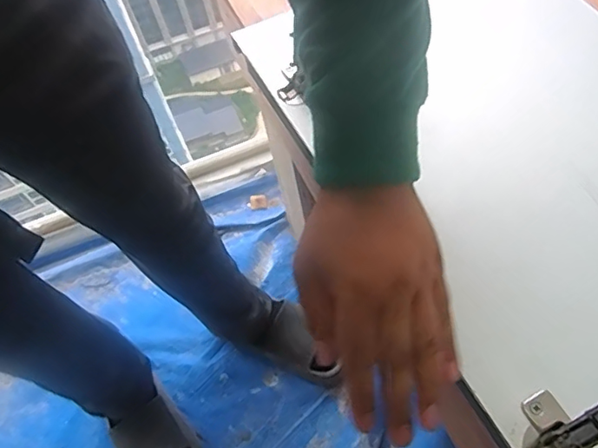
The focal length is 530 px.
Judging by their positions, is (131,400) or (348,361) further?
(131,400)

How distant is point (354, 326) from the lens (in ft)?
0.99

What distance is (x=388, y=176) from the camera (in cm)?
32.8

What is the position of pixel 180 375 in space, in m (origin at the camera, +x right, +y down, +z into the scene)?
(-0.220, 0.283, 0.998)

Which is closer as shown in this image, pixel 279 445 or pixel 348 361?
pixel 348 361

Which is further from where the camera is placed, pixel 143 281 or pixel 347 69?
pixel 143 281

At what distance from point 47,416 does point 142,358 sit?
0.22 m

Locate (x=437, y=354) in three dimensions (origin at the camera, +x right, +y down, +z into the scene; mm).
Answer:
(82, 78, 304)

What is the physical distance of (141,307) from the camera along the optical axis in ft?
3.54

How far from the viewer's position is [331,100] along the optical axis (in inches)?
12.78

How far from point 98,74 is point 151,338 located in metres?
0.64

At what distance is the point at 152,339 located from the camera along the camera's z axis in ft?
3.42

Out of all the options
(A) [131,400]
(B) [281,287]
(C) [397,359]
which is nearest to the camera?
(C) [397,359]

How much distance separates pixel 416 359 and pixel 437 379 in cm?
2.1

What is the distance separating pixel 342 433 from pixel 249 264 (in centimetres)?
39.0

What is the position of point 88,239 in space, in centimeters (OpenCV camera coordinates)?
(-44.5, 3.3, 116.5)

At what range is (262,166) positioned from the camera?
1197 mm

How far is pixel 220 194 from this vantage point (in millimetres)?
1186

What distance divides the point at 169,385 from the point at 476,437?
2.363ft

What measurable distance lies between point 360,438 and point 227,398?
25.3 cm

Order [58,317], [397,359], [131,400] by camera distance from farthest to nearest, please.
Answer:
[131,400] > [58,317] > [397,359]

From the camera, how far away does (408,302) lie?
302mm

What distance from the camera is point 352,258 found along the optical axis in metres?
0.30
